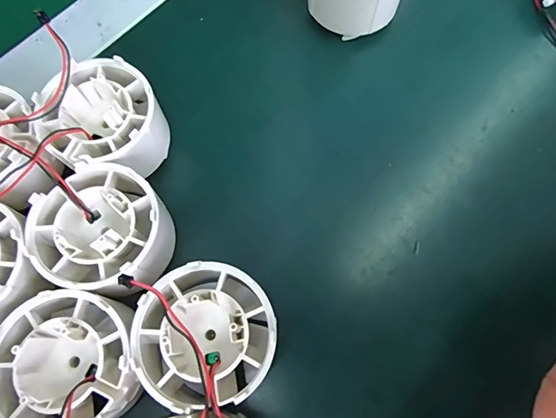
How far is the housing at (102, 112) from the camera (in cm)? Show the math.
Edges: (33, 124), (168, 124)
Actual size ≈ 6.4 cm
Size in pixels = 168 - 33 = 135 px
Focal length ≈ 410 px
Distance = focal length * actual size / size in pixels = 410 * 6.4 / 135 = 19.4 cm
